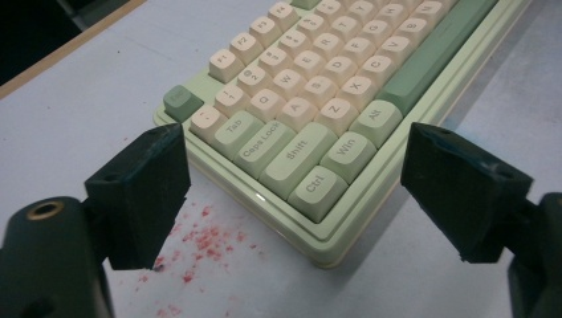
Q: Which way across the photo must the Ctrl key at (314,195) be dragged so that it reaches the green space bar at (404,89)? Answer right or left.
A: right
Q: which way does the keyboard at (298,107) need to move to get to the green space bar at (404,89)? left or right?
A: right
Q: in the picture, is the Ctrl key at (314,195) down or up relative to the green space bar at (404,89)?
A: down
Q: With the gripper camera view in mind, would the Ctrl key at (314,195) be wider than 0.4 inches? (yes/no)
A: yes
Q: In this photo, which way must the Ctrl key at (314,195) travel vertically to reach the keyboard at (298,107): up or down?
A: up
